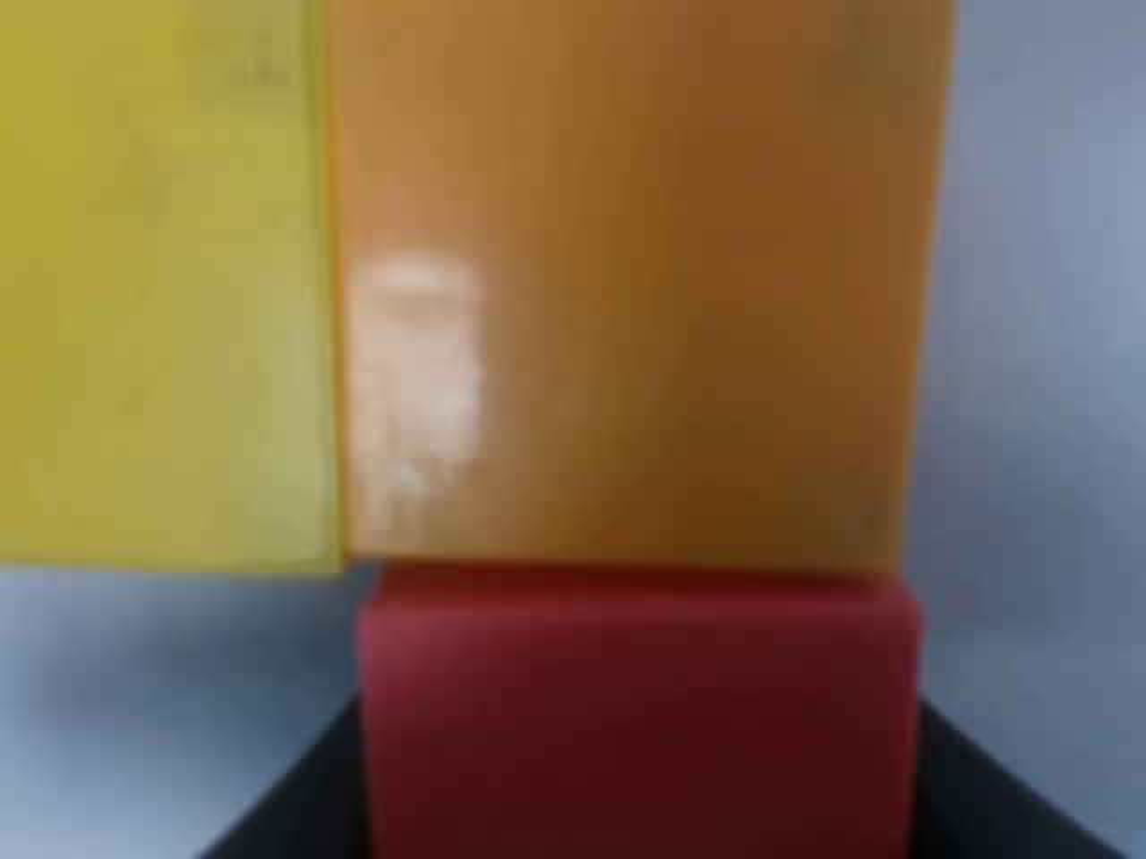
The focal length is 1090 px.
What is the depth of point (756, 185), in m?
0.08
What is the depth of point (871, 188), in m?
0.07
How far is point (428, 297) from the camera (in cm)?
8.0
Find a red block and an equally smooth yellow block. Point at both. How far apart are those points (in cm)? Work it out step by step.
Red block: at (563, 714), depth ≈ 8.8 cm
Equally smooth yellow block: at (169, 425), depth ≈ 8.1 cm
Difference in the image plane ≈ 3.7 cm
Depth difference = 8.8 - 8.1 = 0.7 cm
Distance = √(difference in the image plane² + depth difference²) = √(3.7² + 0.7²) = 3.8 cm
